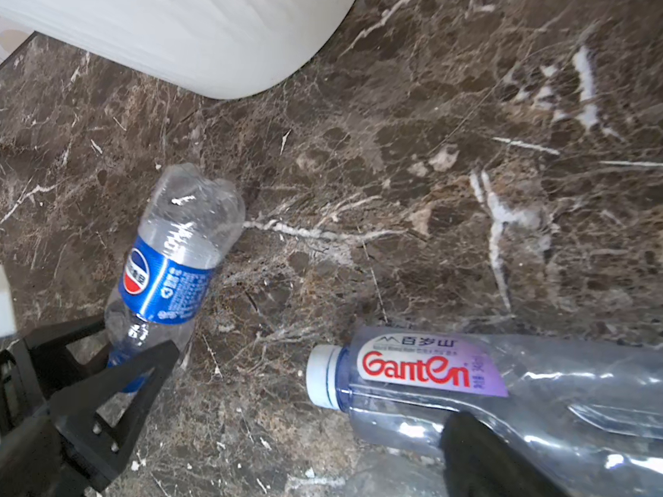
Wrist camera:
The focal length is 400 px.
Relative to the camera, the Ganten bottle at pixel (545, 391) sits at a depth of 18 centimetres.
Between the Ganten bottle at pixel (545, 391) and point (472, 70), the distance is 16 centimetres.
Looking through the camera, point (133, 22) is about 18 centimetres away.
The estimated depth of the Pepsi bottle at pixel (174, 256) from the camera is 23 centimetres.
